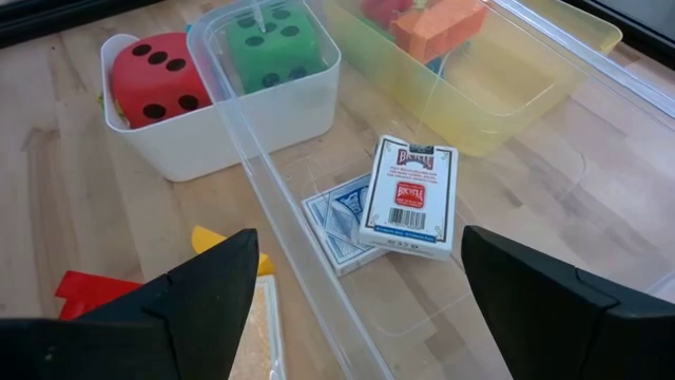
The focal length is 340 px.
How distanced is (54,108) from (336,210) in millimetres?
357

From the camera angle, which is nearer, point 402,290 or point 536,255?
point 536,255

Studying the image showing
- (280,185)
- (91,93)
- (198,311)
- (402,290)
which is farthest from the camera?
(91,93)

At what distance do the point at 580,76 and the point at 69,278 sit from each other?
17.91 inches

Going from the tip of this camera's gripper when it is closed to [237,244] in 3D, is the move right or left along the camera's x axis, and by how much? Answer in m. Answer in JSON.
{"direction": "left", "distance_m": 0.037}

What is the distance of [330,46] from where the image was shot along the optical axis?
1.001 ft

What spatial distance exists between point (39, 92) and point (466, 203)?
0.49 metres

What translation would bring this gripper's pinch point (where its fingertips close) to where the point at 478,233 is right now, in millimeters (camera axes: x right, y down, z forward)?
(30, -6, -10)

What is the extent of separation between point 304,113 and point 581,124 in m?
0.28

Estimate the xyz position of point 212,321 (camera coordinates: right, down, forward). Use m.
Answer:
(-0.027, 0.029, 0.075)

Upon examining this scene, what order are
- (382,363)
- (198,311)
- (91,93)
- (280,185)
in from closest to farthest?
(198,311), (382,363), (280,185), (91,93)

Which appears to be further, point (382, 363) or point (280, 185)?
point (280, 185)

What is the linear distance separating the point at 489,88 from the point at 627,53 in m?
0.18

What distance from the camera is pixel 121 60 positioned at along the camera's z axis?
29.3 centimetres

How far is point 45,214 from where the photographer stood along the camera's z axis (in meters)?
0.31

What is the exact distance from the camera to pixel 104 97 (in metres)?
0.27

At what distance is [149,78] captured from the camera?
280 mm

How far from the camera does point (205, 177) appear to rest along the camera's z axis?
325 mm

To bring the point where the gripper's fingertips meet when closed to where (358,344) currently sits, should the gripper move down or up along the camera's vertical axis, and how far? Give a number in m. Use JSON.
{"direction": "down", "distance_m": 0.091}

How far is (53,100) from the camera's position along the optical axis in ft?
1.29

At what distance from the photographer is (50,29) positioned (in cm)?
46.8

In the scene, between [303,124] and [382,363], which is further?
[303,124]

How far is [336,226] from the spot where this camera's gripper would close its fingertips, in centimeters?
16.2

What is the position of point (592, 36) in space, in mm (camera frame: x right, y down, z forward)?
(278, -166, 369)

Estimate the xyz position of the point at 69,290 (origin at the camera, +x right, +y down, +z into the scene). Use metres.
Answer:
(-0.187, 0.071, 0.238)

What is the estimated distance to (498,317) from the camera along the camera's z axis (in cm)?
8.9

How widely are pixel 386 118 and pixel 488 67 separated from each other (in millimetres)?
148
